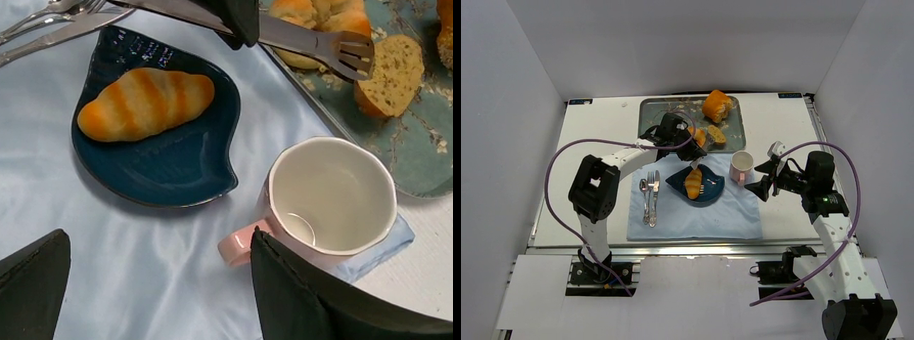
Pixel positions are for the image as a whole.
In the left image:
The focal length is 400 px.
For the fingers to line up with the bread slice located at (390,75), the hand should shift 0.210 metres right.
Seen from the wrist camera, the croissant located at (315,0) is offset from the fingertips by 0.145 metres right.
In the gripper's forward direction, the gap from the tips to the cloth located at (158,241) measures 0.110 metres.
Moving straight along its axis, the tool tip reaches the level of the croissant located at (315,0) after 0.329 metres.
To be in line with the cloth located at (158,241), the fingertips should slide 0.010 metres left.
